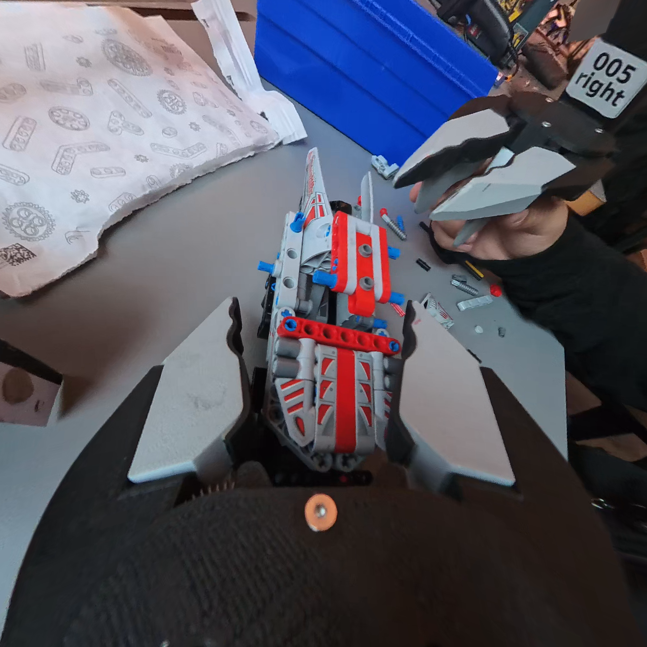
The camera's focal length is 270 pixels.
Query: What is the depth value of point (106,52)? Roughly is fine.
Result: around 8 inches
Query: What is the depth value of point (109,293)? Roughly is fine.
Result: around 6 inches
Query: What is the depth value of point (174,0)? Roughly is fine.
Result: around 8 inches
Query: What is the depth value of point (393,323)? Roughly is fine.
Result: around 9 inches
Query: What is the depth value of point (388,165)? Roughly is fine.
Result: around 14 inches
